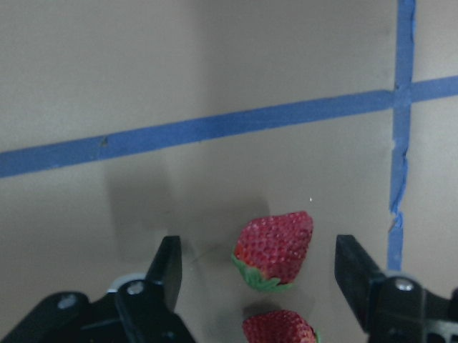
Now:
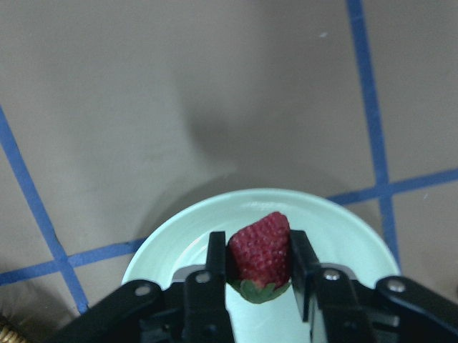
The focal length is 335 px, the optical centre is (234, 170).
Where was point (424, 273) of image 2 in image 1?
out of view
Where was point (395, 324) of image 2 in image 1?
on the gripper
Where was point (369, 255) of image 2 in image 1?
out of view
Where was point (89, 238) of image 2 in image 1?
out of view
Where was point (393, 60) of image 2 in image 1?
out of view
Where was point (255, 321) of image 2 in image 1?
out of view
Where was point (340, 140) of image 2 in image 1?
out of view
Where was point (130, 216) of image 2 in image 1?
out of view
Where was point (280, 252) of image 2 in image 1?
moved
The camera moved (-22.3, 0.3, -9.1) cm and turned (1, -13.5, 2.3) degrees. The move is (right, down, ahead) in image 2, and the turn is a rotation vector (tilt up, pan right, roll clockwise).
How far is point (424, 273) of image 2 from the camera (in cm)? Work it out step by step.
Same point in image 1: out of view, so can't triangulate
Depth by eye ≈ 25.7 cm
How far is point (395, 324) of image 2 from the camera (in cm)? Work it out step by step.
Same point in image 1: it moves with the camera, so can't triangulate
Depth by eye ≈ 9.8 cm
